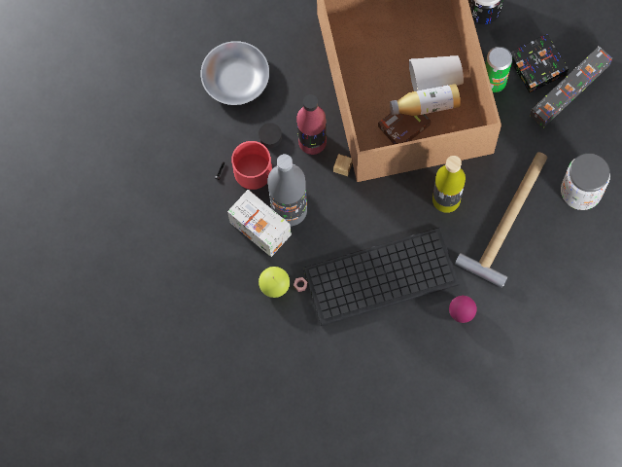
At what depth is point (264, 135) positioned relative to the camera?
3.397m

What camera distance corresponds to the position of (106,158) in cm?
341.3

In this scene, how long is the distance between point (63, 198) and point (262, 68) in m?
0.514

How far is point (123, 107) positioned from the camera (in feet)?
11.309

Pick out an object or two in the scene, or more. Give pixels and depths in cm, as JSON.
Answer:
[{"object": "bottle", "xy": [288, 191], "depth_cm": 316.6}, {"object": "can", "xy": [499, 67], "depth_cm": 331.3}]

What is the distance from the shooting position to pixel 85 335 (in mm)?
3300

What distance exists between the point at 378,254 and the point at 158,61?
652mm

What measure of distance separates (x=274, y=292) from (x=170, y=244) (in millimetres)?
256

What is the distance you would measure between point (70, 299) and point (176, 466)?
0.420 m

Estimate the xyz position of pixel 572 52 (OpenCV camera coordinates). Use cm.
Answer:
(57.2, -39.6, 346.5)

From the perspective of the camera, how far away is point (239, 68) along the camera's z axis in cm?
346.4

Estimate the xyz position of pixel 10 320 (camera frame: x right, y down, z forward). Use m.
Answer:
(-0.628, 0.182, 3.312)

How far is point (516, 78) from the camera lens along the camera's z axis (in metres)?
3.449

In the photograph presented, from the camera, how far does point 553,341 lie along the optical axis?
327.7 cm

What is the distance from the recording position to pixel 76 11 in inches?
138.43
